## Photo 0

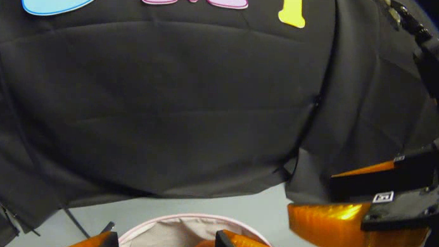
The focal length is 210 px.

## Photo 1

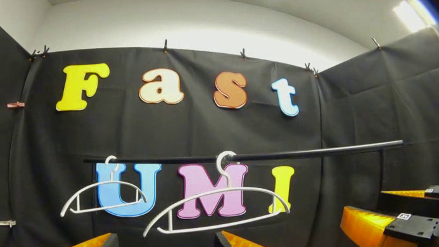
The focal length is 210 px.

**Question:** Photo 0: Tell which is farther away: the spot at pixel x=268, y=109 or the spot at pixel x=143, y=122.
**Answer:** spot at pixel x=268, y=109

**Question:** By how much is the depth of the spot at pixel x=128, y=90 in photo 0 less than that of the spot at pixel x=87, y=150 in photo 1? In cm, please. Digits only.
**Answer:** 27.0

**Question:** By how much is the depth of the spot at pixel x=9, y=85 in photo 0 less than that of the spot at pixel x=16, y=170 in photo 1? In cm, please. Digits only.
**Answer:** 22.3

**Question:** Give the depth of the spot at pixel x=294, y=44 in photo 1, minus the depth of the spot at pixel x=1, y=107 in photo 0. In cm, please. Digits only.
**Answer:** 139.2

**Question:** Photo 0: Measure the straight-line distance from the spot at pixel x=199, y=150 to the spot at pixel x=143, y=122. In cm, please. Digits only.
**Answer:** 26.6

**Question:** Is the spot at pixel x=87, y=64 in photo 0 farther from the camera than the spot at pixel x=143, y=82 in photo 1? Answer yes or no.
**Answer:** no

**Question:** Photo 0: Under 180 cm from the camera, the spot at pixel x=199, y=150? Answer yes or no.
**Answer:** yes

